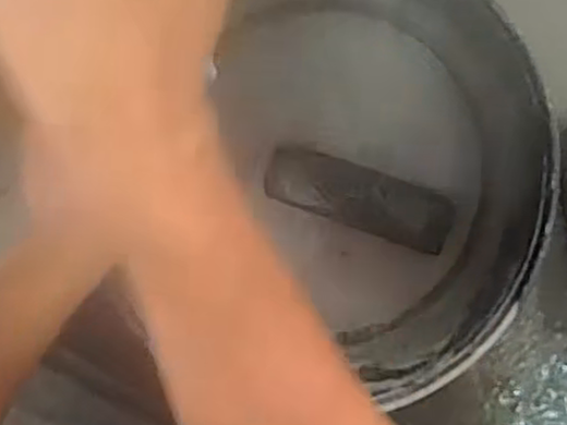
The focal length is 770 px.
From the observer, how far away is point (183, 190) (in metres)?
0.253

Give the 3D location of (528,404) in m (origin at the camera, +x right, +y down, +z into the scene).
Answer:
(0.257, 0.202, 0.804)

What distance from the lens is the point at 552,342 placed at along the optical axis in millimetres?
801

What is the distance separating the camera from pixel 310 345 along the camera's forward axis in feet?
0.956

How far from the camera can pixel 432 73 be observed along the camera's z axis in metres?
0.702

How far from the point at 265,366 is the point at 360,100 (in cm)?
48.3

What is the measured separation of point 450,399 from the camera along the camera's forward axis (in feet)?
2.625

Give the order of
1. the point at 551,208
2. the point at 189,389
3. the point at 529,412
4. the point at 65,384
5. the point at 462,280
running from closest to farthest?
the point at 189,389, the point at 551,208, the point at 65,384, the point at 462,280, the point at 529,412

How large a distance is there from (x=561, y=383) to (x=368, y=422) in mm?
564

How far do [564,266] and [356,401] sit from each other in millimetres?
551

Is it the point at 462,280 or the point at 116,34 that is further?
the point at 462,280

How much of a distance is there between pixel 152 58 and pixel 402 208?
0.404 meters

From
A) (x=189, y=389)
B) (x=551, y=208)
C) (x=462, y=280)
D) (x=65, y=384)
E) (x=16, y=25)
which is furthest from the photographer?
(x=462, y=280)

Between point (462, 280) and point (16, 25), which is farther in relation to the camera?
point (462, 280)

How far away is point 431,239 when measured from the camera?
0.613 meters

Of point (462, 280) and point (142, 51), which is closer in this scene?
point (142, 51)

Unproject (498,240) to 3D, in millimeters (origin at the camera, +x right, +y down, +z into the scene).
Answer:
(158, 20, 563)

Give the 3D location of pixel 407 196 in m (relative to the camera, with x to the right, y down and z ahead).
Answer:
(0.099, -0.013, 0.614)

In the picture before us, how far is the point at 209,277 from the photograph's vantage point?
26.5 cm

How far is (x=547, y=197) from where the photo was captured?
0.475 m

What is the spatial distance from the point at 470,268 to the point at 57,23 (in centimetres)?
43.5

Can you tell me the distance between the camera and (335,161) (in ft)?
2.015

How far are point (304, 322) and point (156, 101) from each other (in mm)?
103
